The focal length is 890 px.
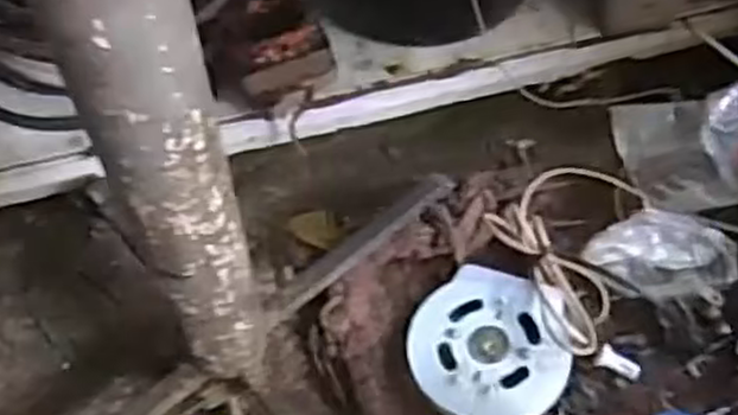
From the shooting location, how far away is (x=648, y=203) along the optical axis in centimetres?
73.3

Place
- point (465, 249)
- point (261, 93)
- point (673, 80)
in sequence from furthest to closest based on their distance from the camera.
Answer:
point (673, 80) > point (465, 249) > point (261, 93)

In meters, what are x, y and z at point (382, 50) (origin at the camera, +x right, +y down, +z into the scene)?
(0.011, -0.131, 0.746)

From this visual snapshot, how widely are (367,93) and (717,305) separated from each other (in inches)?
12.94

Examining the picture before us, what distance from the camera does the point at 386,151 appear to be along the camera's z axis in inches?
31.52

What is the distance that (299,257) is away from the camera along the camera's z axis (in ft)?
2.453

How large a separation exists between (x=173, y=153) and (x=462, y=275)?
374mm

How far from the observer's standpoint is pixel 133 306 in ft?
2.369

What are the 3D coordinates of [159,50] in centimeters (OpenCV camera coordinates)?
(-8.0, -6.0, 34.0)

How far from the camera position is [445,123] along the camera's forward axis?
2.651ft

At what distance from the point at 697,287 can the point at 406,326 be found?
23.6 cm

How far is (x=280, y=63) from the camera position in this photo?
2.143 ft

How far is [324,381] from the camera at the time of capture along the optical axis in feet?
2.260

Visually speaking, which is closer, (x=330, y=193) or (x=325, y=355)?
(x=325, y=355)

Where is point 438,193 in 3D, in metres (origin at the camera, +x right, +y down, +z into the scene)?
(0.057, -0.011, 0.730)

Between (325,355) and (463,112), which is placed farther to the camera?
(463,112)

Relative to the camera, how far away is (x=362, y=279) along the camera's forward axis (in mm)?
719

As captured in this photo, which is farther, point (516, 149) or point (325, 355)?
point (516, 149)

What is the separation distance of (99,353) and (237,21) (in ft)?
0.940

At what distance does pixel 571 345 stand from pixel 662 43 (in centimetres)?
29.7

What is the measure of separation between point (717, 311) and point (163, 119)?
505 mm

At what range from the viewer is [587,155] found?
0.779m

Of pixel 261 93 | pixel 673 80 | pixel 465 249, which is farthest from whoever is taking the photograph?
pixel 673 80
